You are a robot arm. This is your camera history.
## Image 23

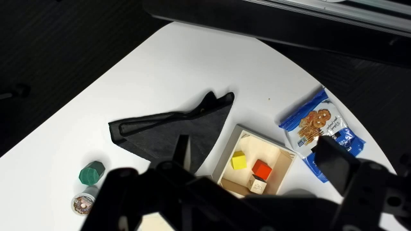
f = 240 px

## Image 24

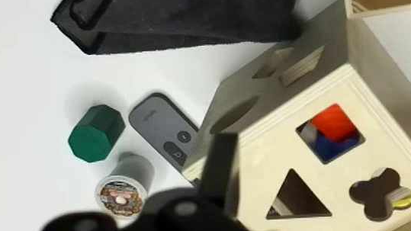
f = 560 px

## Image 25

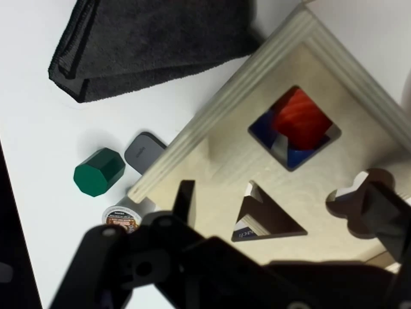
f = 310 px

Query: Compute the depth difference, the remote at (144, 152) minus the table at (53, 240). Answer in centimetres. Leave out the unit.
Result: -11.5
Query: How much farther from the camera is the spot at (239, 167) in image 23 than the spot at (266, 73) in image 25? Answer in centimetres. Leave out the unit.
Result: 37.7
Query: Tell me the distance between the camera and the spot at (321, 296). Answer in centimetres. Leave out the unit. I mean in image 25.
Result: 8.2
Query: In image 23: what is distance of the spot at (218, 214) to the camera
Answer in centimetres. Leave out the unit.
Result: 7.9
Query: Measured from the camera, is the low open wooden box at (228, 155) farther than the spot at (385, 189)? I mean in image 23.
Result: Yep.
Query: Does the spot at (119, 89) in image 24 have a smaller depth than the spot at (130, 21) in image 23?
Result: Yep.
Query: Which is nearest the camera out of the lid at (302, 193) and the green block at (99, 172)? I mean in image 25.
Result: lid
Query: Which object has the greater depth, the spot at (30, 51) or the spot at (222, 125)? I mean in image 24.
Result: spot at (30, 51)
